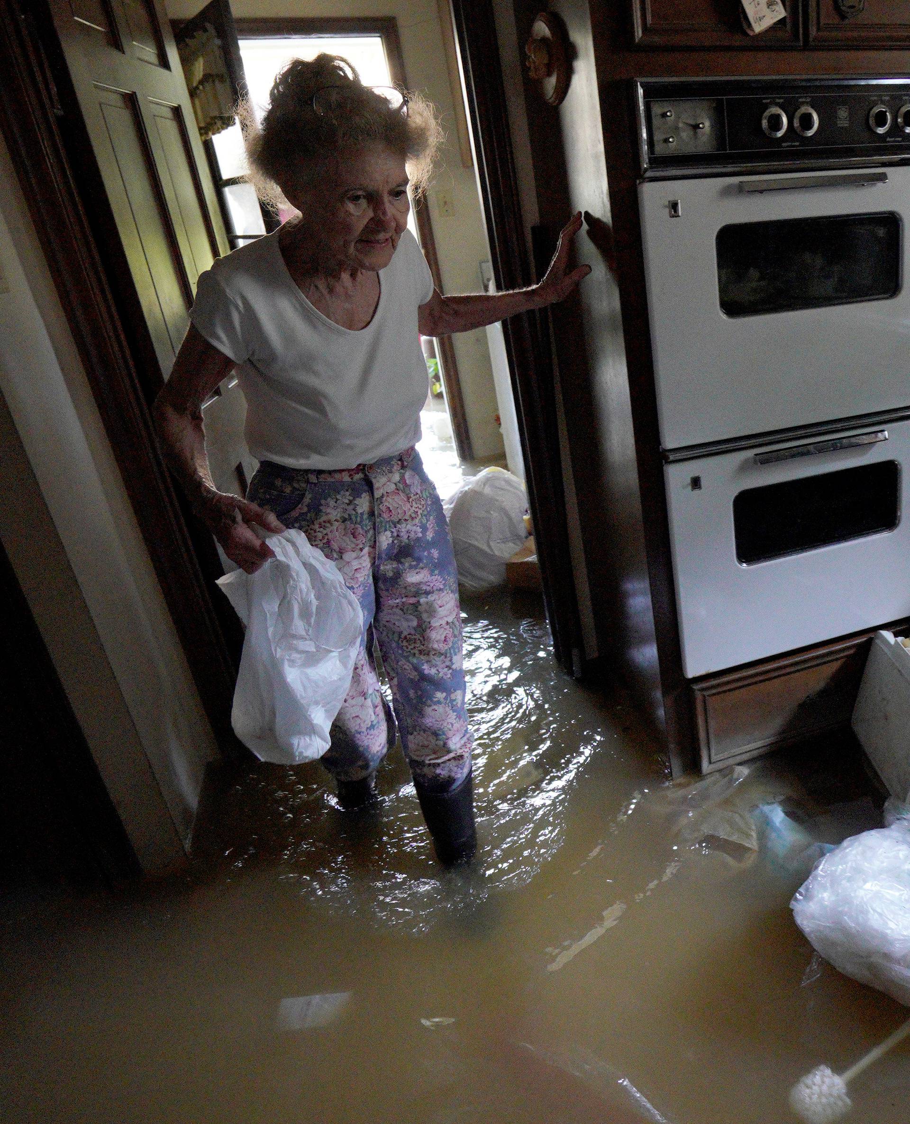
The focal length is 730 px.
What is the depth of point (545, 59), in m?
1.352
